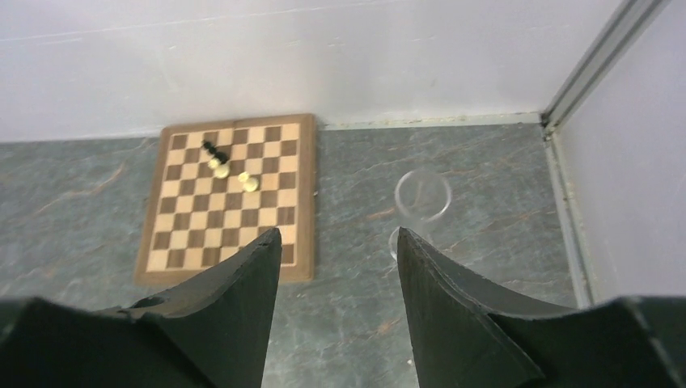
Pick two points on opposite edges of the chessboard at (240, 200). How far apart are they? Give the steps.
Actual span ≈ 28.7 cm
Edges: (149, 200), (313, 200)
Span in pixels = 313 - 149 = 164 px
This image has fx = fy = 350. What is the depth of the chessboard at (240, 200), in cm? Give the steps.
Depth = focal length · actual span / span in pixels = 350 · 28.7 / 164 = 61.2 cm
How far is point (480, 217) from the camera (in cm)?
54.2
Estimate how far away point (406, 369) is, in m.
0.478
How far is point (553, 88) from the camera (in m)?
0.555
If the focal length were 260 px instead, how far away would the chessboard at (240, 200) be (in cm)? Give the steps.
Depth = focal length · actual span / span in pixels = 260 · 28.7 / 164 = 45.5 cm
